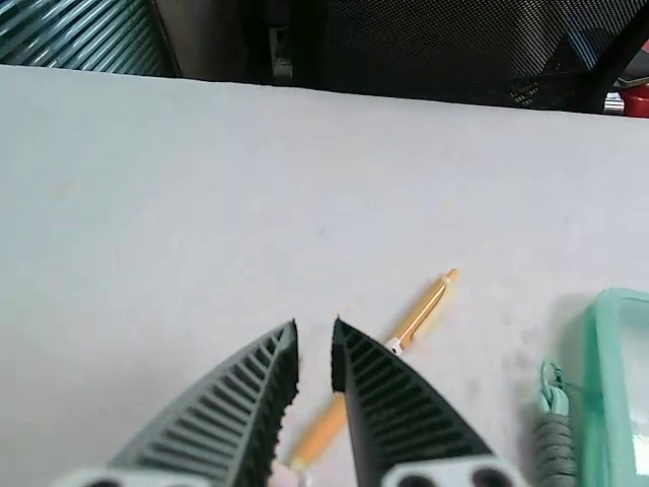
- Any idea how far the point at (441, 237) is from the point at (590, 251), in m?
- approximately 0.09 meters
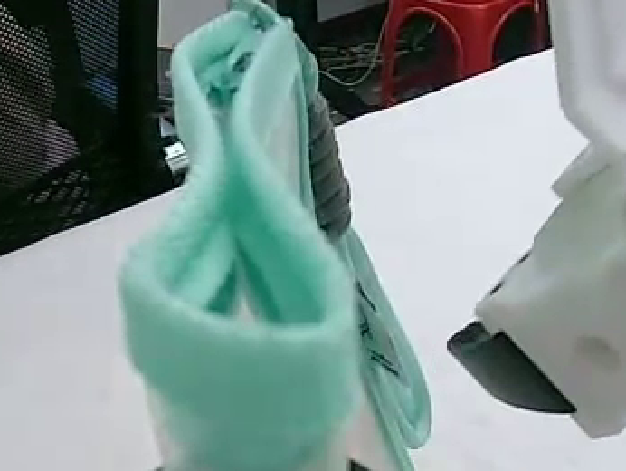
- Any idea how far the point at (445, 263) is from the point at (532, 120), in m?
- approximately 0.15 meters
